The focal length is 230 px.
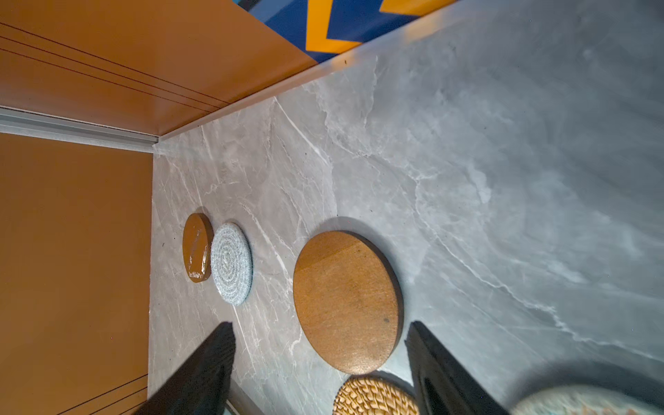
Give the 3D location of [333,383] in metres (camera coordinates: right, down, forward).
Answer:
(0.009, 0.158, 0.215)

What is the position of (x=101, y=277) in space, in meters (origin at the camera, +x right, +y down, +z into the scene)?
(-0.562, 0.183, 0.590)

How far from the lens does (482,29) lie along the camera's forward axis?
14.4 cm

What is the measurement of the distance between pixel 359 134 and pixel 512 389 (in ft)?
0.603

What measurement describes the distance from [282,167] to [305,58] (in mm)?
115

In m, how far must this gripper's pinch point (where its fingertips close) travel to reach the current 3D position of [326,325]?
0.127

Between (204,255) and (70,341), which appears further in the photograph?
(70,341)

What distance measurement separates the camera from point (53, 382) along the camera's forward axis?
0.538 meters

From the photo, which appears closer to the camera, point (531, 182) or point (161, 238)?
point (531, 182)

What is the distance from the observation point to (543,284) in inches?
4.85

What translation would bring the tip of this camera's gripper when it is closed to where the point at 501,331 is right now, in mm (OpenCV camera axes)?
(103, 20, 39)

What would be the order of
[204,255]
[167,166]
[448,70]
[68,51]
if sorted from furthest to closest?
[167,166] > [204,255] > [68,51] > [448,70]

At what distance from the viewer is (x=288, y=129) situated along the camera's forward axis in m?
0.261

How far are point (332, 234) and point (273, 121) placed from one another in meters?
0.154

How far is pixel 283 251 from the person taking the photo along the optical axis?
26.3 centimetres

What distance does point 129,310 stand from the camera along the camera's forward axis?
633 millimetres

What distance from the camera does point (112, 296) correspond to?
1.984 ft

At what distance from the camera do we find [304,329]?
0.224 metres

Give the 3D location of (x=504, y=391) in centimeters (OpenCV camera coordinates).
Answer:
(10.3, 10.1, 13.2)

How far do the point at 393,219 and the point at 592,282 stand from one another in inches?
4.09

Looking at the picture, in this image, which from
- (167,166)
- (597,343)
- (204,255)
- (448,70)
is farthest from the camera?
(167,166)

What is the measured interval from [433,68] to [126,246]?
0.784m

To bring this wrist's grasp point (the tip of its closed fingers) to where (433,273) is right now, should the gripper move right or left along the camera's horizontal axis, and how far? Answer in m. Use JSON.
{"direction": "right", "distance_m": 0.076}

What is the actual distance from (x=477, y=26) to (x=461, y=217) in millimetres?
113

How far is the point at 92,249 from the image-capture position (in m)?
0.575

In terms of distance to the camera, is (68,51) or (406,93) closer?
(406,93)

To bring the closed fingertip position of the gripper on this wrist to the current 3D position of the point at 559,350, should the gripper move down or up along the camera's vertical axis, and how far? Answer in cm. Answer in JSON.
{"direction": "down", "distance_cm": 2.1}
